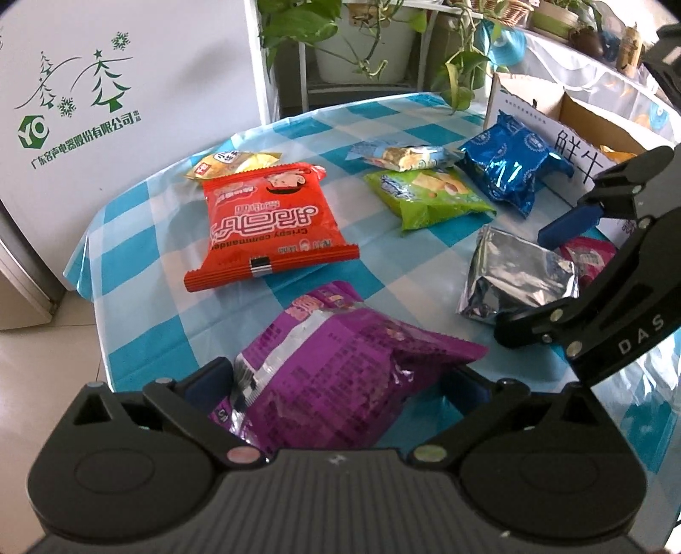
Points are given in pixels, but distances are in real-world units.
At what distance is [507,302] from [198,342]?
0.541ft

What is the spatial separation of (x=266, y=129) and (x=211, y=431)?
361 millimetres

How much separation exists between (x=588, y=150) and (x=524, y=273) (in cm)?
16.1

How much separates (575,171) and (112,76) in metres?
0.50

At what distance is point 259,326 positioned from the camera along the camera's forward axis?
16.6 cm

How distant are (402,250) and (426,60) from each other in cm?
53.1

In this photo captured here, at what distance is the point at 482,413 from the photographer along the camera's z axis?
0.07m

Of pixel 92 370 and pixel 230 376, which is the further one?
pixel 92 370

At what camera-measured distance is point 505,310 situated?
0.15 metres

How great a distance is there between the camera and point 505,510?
4.0cm

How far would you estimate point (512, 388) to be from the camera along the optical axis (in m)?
0.09

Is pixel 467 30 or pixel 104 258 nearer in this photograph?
pixel 104 258

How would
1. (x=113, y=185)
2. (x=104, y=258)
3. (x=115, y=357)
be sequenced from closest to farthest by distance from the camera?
1. (x=115, y=357)
2. (x=104, y=258)
3. (x=113, y=185)

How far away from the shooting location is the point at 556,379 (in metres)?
0.14

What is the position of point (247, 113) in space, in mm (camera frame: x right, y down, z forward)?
(-108, -206, 328)

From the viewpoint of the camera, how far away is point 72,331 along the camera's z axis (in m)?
0.49

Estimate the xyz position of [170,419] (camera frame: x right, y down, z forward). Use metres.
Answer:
(-0.043, 0.034, 0.069)

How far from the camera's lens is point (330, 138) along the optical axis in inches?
12.50

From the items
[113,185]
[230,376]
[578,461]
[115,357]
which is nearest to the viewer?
[578,461]

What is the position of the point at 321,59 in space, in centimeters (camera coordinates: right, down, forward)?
(-3.1, -46.4, 53.0)

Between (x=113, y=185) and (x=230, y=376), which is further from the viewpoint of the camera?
(x=113, y=185)

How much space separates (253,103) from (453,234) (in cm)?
27.7

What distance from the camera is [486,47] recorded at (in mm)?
359
